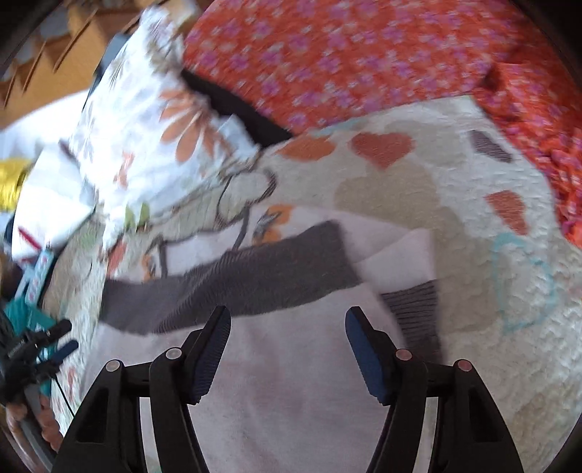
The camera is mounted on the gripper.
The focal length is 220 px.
* **distance from camera to the spot at pixel (352, 201) (cm):** 22
* **straight-line distance the spot at pixel (293, 214) to the spot at pixel (261, 168) (cm):** 14
* **direct distance the spot at pixel (329, 251)–the spot at pixel (226, 198) (cm):** 20
* **less depth (the spot at pixel (293, 214) vs the spot at pixel (369, 96)):** spot at pixel (293, 214)
* **which nearer the spot at pixel (226, 198) vs the spot at pixel (329, 251):** spot at pixel (329, 251)
* **distance from camera to the spot at pixel (235, 189) (cm):** 32
* **distance from camera to the spot at pixel (261, 168) (cm):** 32
